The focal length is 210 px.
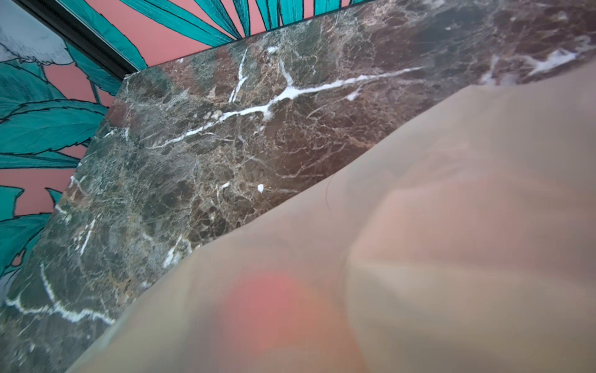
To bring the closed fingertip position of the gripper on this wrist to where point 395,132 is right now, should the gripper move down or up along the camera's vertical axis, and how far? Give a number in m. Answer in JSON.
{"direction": "up", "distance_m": 0.086}

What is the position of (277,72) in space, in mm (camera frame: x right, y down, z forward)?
(-18, -109, 205)

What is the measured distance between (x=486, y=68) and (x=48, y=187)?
0.565 metres

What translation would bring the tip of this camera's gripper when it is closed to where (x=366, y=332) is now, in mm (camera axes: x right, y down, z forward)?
(34, 13, 7)

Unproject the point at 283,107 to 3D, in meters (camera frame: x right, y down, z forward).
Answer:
(-0.011, -0.069, 0.185)

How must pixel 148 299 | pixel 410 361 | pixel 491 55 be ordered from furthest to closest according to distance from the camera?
pixel 148 299 > pixel 491 55 > pixel 410 361

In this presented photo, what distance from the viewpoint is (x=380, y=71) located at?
0.512ft

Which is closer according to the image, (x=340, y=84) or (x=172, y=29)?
(x=340, y=84)

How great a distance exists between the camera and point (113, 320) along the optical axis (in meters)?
0.182

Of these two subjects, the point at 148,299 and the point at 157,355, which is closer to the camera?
the point at 157,355

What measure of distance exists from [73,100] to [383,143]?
50.8 centimetres

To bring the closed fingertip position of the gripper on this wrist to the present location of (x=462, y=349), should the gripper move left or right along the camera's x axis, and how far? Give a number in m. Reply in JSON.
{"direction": "right", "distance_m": 0.069}

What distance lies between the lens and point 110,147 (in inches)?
11.91

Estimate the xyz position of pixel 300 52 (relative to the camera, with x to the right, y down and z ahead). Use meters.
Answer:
(0.005, -0.125, 0.201)

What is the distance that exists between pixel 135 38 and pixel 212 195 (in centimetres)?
33.8

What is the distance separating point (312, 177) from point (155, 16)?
1.117 ft

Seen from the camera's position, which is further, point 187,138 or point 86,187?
point 86,187

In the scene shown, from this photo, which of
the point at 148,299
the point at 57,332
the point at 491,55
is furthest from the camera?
the point at 57,332

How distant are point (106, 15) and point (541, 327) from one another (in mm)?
537

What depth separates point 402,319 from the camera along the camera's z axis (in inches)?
3.85

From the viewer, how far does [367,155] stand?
0.450 feet

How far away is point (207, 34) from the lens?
0.304 m

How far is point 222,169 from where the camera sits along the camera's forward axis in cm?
19.1

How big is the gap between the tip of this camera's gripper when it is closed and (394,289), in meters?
0.049

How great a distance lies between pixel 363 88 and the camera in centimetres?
15.7

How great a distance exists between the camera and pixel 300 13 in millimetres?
249

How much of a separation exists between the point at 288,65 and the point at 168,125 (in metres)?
0.163
